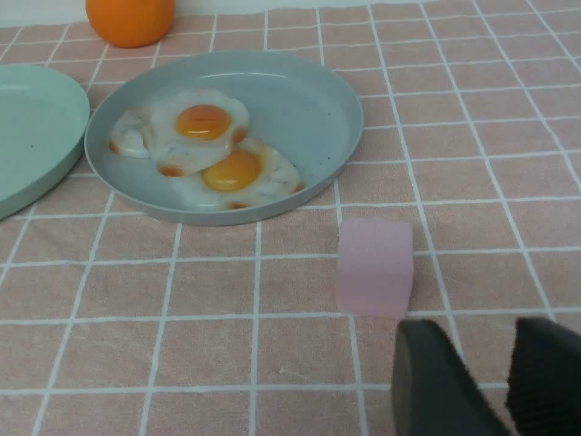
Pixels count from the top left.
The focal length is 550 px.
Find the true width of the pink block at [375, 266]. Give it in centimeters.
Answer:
I'd estimate 3.5 cm.
